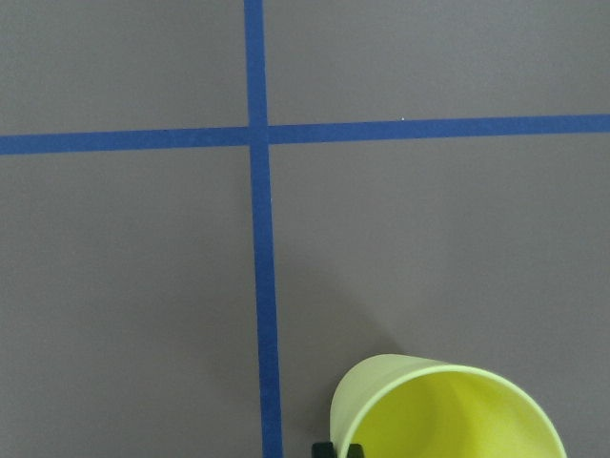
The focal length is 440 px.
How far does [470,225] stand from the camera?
233mm

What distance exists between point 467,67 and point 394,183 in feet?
0.250

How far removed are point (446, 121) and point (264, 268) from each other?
12.4cm

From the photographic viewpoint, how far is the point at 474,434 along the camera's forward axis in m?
0.207

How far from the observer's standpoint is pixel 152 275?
223 mm

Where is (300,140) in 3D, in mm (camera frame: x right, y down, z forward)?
(-3, -48, 232)

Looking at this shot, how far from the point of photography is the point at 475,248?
23.2cm

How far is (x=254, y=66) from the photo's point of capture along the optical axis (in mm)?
234

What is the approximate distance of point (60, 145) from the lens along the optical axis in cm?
22.6

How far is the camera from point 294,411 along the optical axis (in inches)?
8.71

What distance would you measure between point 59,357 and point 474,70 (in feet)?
0.855

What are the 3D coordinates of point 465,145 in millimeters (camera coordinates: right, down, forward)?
(85, -46, 236)

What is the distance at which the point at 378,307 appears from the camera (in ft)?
0.746

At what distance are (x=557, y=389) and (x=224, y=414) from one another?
17.1cm

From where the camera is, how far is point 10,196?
223mm

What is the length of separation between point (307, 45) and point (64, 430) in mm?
230

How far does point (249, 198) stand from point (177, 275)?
53 millimetres

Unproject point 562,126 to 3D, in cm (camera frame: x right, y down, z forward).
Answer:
(13.9, -5.7, 24.0)
